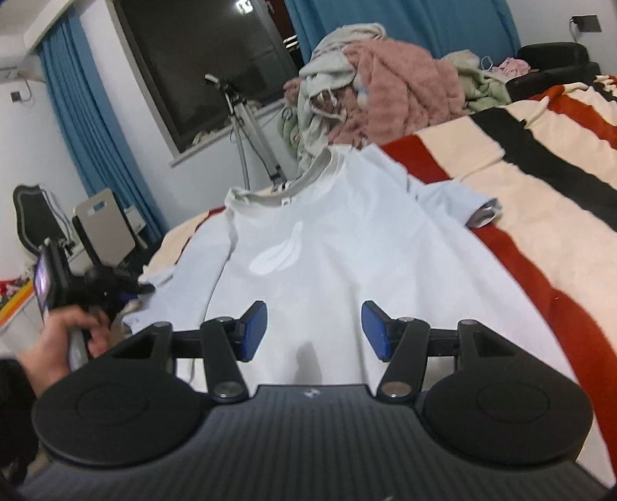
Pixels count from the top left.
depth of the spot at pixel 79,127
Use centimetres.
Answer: 138.5 centimetres
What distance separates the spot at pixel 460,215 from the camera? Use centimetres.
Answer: 24.7 centimetres
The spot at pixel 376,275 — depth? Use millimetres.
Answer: 243 millimetres
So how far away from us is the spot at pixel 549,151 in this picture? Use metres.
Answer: 0.308 metres
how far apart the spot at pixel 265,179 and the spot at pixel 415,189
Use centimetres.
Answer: 135.1 centimetres
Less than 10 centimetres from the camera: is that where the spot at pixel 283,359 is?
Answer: nope
